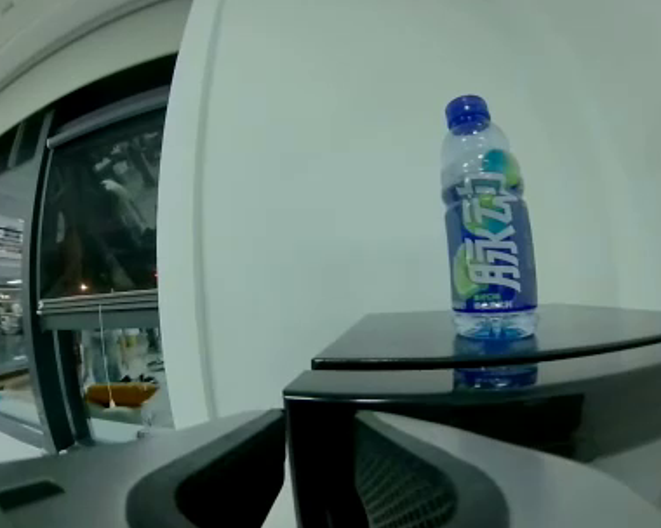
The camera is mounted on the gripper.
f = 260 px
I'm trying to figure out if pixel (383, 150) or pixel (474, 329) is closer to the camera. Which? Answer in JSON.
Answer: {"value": "pixel (474, 329)"}
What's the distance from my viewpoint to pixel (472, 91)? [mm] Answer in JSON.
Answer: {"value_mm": 573}
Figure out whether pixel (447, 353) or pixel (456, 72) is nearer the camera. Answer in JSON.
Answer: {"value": "pixel (447, 353)"}
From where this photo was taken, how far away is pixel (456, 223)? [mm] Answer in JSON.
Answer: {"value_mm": 202}
